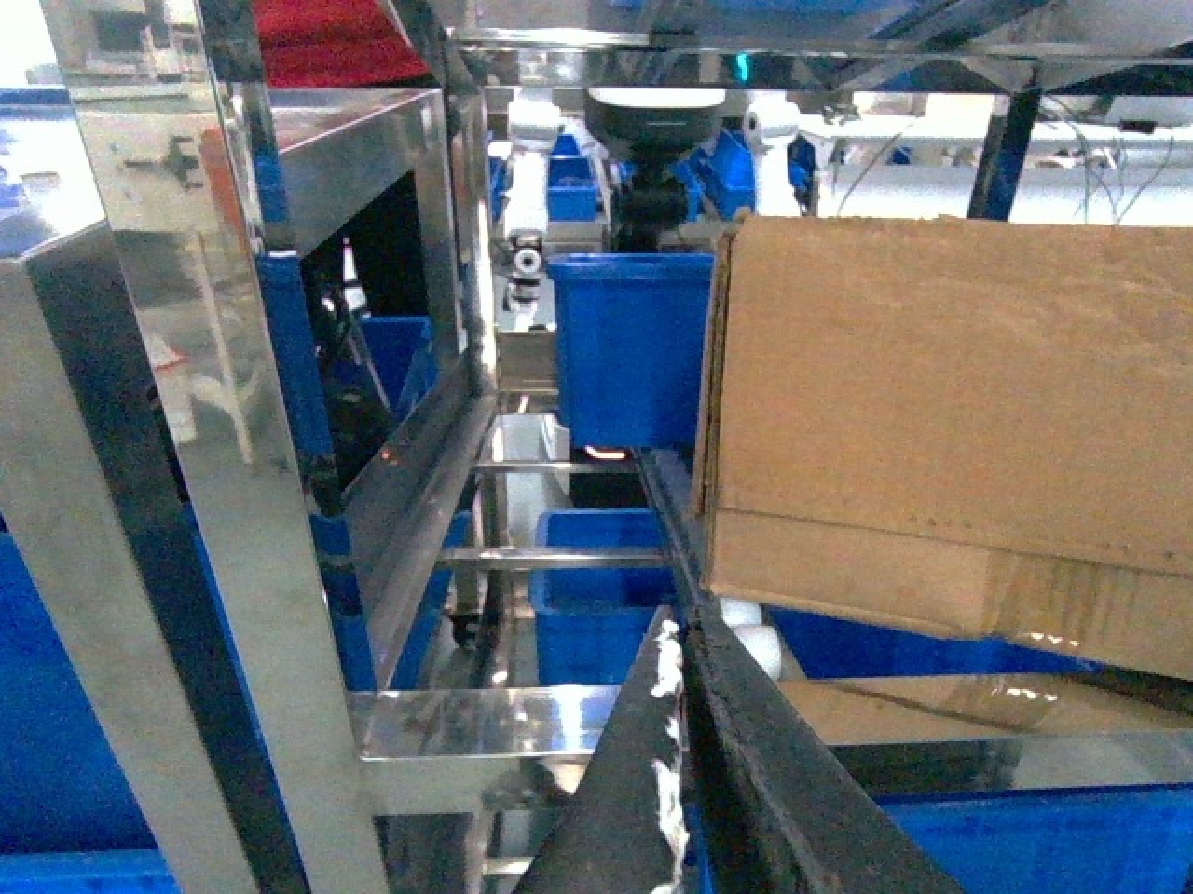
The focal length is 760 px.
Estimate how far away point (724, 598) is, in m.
0.424
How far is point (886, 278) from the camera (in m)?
0.341
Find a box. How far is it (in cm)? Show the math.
Pixel: (951, 419)
Endpoints: (940, 636), (955, 219)
Apparent span = √((955 − 940)² + (636 − 219)²) = 417 px
Physical span ≈ 20.4 cm
Distance = focal length × physical span / apparent span = 760 × 20.4 / 417 = 37.2 cm
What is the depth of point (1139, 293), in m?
0.314
